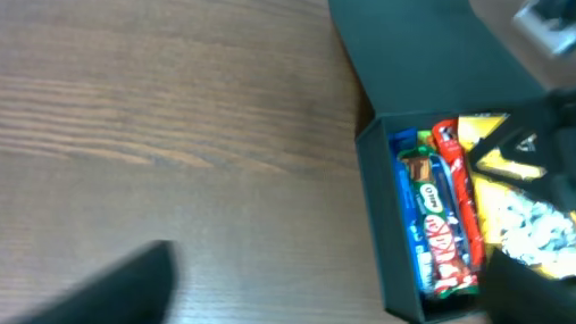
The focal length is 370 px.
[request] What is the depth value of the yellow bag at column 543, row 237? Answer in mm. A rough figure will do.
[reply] Roughly 338 millimetres.
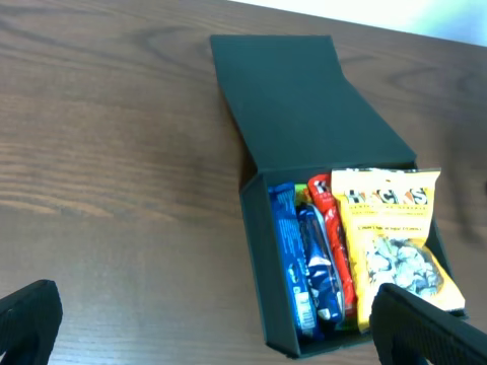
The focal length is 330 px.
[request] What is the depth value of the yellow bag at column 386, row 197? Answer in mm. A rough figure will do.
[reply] Roughly 363 millimetres.
